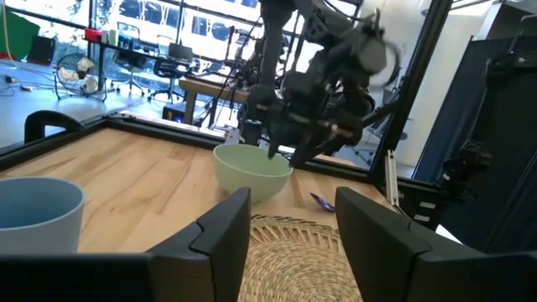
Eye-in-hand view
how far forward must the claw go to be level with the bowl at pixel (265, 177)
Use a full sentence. Looking down the gripper's axis, the fingertips are behind the bowl by 0.323 m.
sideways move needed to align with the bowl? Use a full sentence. The left/right gap between the gripper fingers and the bowl measures 0.020 m left.
